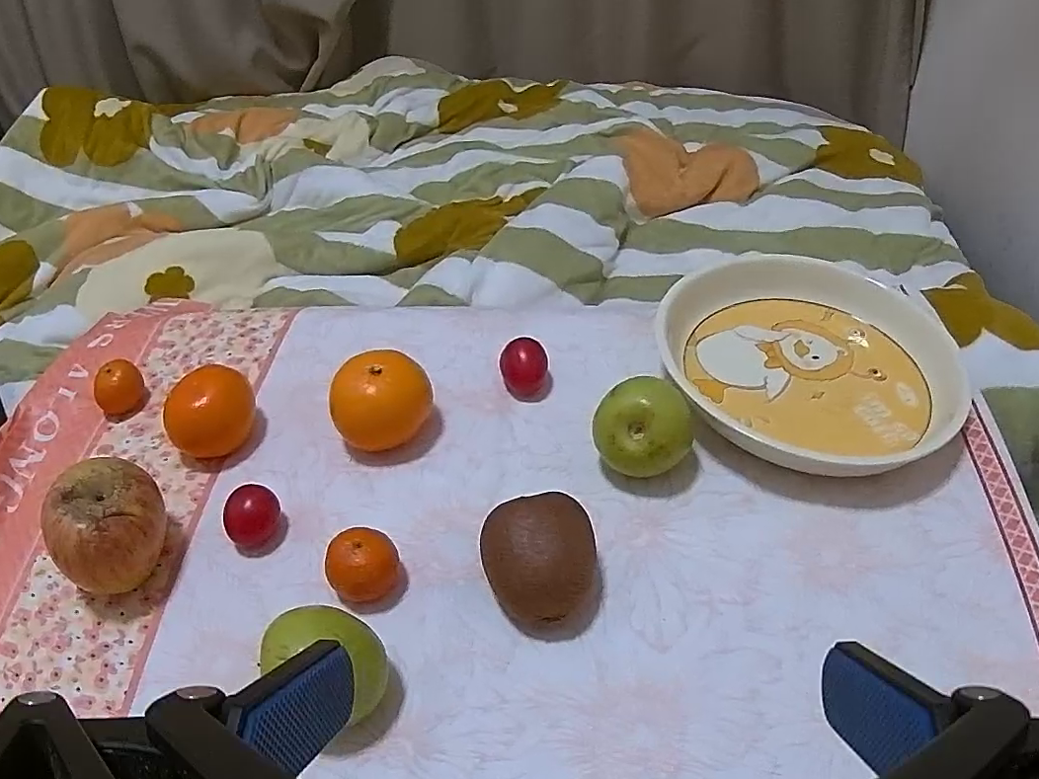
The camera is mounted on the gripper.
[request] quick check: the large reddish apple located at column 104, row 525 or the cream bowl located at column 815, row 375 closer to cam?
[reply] the large reddish apple
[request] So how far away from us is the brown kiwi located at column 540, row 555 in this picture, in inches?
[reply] ~12.8 inches
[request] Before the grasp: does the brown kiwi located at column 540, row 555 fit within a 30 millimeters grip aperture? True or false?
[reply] false
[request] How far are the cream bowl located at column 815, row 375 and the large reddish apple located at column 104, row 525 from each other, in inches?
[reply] ~16.5 inches
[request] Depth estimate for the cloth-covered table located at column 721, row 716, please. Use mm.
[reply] ~309 millimeters
